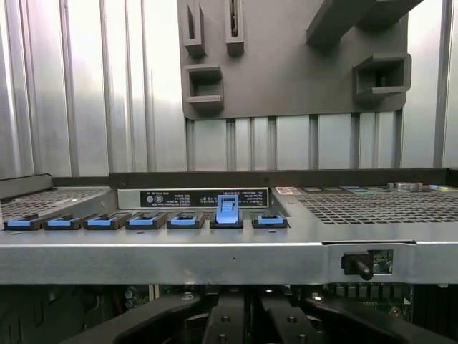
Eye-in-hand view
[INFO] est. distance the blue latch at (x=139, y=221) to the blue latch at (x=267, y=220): 6 cm
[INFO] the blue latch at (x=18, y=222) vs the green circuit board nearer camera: the blue latch
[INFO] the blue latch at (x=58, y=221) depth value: 14 cm
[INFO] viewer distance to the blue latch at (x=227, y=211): 14 cm
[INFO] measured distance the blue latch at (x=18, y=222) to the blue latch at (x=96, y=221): 4 cm
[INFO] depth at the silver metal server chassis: 11 cm
